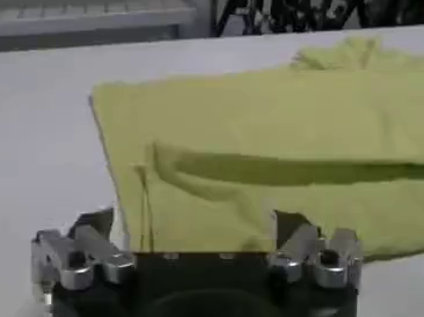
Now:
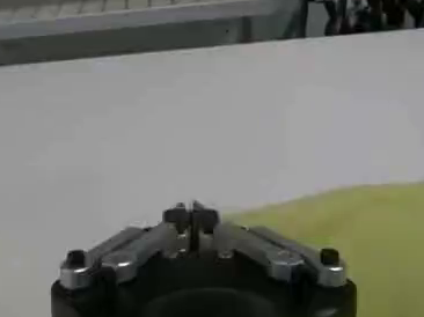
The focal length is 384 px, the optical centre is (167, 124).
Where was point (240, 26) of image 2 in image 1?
[172, 32]
